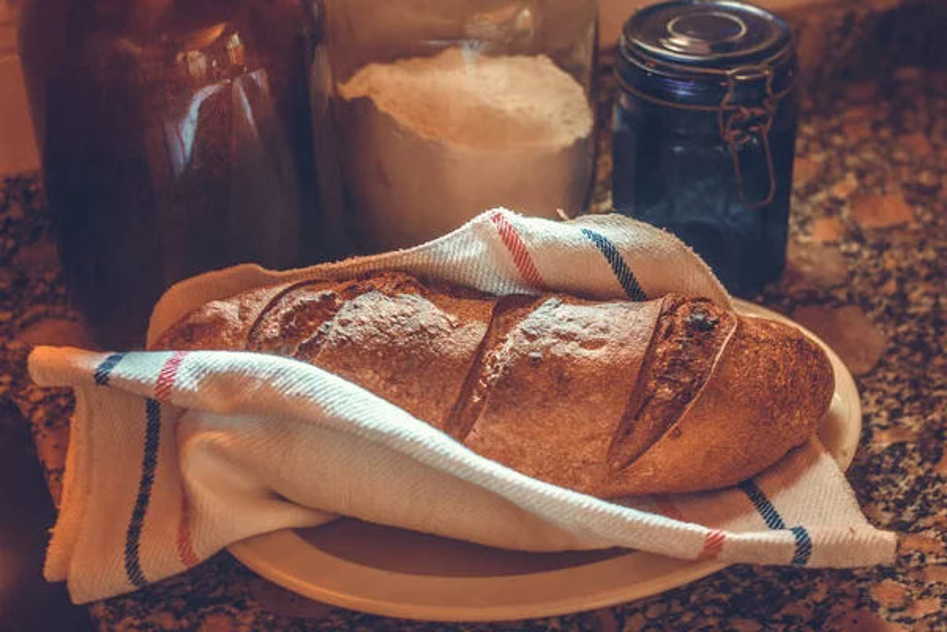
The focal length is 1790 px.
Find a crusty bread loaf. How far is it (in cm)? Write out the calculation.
Location: (551, 376)
Edges: (182, 319), (816, 419)
Size in the image = √((816 − 182)² + (419 − 319)²) = 642 px
Physical size ≈ 27.9 cm
Depth = focal length × physical size ÷ size in the image = 1790 × 27.9 ÷ 642 = 77.8 cm
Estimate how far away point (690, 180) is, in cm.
94.4
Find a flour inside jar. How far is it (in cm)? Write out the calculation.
Location: (460, 142)
Edges: (346, 158), (592, 124)
Size in the image = √((592 − 346)² + (158 − 124)²) = 248 px
Physical size ≈ 13.3 cm
Depth = focal length × physical size ÷ size in the image = 1790 × 13.3 ÷ 248 = 96.0 cm
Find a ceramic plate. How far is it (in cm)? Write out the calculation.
Location: (491, 572)
Edges: (250, 568), (846, 468)
Size in the image = √((846 − 250)² + (568 − 468)²) = 604 px
Physical size ≈ 25.4 cm
Depth = focal length × physical size ÷ size in the image = 1790 × 25.4 ÷ 604 = 75.3 cm
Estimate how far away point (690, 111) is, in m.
0.91
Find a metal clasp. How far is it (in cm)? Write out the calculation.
Location: (750, 131)
Edges: (745, 67), (755, 207)
Size in the image = √((755 − 745)² + (207 − 67)²) = 140 px
Physical size ≈ 7.1 cm
Depth = focal length × physical size ÷ size in the image = 1790 × 7.1 ÷ 140 = 90.8 cm
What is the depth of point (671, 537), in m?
0.73
